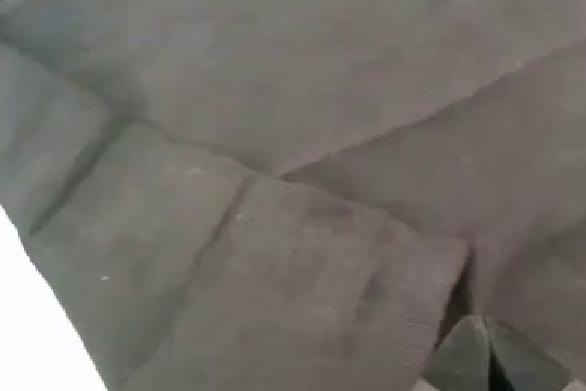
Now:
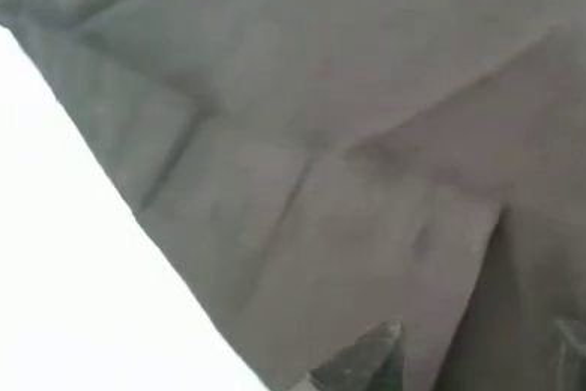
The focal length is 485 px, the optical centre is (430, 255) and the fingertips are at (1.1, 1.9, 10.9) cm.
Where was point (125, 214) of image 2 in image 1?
[12, 242]
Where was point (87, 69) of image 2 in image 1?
out of view
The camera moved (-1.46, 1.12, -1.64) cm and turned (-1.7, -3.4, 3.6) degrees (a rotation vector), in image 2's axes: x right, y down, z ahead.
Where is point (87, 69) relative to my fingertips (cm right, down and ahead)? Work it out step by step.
Match in image 1: out of view, so can't triangulate
Estimated depth ≈ 18.7 cm
Right of the camera ≈ -13.4 cm
Down from the camera ≈ -7.2 cm
Offset = (right, down, depth) − fingertips = (-13.4, -7.2, 18.7) − (1.1, 1.9, 10.9) = (-14.5, -9.1, 7.8) cm
Between the fingers? no
